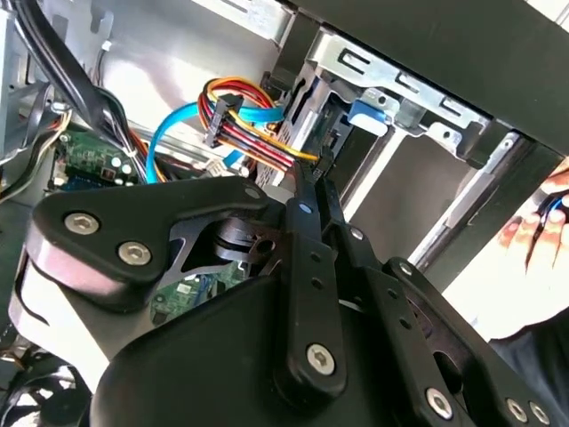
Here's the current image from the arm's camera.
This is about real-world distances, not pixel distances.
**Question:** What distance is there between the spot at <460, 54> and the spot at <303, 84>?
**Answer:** about 10.0 centimeters

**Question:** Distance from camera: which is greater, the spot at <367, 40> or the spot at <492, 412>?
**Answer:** the spot at <367, 40>

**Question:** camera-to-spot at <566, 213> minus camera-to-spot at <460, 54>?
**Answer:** about 21.8 centimeters

